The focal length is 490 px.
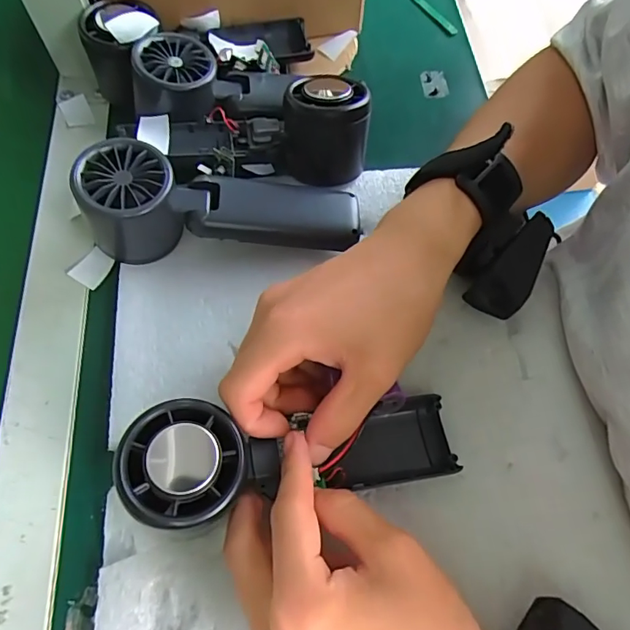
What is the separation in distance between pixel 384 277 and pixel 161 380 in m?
0.141

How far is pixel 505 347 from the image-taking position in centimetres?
28.6

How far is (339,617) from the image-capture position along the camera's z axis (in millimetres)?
169

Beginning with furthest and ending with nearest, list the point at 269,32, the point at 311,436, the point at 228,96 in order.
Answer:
the point at 269,32, the point at 228,96, the point at 311,436

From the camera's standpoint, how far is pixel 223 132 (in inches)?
13.26

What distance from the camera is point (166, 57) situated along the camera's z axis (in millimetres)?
320

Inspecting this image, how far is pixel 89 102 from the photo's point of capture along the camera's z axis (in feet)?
1.241

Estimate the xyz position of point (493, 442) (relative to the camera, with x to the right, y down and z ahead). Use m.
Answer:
(0.097, 0.070, 0.267)

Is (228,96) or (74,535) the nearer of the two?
(74,535)

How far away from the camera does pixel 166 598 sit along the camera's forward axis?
23.6 cm

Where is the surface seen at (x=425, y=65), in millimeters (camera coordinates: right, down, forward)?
(90, -205, 402)

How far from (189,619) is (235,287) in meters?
0.178

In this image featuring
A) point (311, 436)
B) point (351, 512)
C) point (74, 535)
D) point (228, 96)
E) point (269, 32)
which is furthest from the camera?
point (269, 32)

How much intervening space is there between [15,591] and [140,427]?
119 millimetres

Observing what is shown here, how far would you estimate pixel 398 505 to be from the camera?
0.835 ft

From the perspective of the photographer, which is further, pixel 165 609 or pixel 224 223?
pixel 224 223

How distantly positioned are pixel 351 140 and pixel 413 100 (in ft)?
0.361

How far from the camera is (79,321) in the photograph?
304 millimetres

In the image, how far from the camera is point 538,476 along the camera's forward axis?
0.847ft

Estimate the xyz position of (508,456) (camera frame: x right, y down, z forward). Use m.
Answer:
(0.104, 0.076, 0.263)

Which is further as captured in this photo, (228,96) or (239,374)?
(228,96)

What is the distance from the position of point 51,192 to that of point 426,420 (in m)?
0.290

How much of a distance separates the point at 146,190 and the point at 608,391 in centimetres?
26.1
